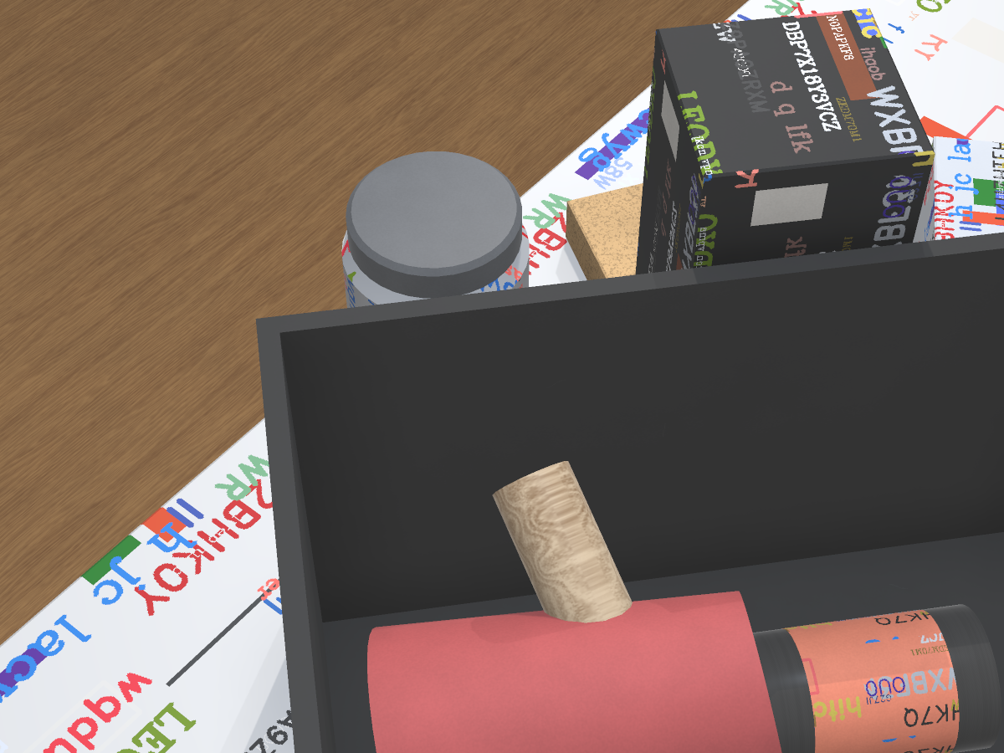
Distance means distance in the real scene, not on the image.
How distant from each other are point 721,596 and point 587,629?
0.042m

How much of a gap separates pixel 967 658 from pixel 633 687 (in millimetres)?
165

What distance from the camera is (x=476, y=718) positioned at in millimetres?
491

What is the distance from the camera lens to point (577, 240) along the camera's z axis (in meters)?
0.788

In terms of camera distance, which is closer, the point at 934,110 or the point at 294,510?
the point at 294,510

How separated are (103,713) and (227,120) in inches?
63.91

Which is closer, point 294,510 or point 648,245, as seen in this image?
point 294,510

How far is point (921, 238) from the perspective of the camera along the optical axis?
0.748 m

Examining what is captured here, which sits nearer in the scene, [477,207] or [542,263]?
[477,207]

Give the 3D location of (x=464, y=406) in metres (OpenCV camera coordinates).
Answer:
(-0.012, 0.010, 0.584)

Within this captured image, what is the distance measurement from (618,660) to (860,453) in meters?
0.181

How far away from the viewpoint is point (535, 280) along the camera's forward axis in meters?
0.790

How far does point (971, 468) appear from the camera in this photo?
66.0cm

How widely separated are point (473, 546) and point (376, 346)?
0.397 feet

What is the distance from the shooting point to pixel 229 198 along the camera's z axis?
211.2 cm

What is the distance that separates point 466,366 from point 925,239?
256 mm

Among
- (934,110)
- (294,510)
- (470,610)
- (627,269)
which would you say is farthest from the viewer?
(934,110)

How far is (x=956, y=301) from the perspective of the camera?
583 millimetres

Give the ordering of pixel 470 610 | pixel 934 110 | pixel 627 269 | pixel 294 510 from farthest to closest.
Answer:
pixel 934 110 > pixel 627 269 > pixel 470 610 > pixel 294 510

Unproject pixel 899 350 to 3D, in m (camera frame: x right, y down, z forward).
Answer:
(0.135, -0.009, 0.598)

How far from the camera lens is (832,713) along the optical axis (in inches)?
23.45

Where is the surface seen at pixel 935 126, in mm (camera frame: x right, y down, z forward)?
(210, -121, 855)

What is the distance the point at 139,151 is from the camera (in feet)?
7.101
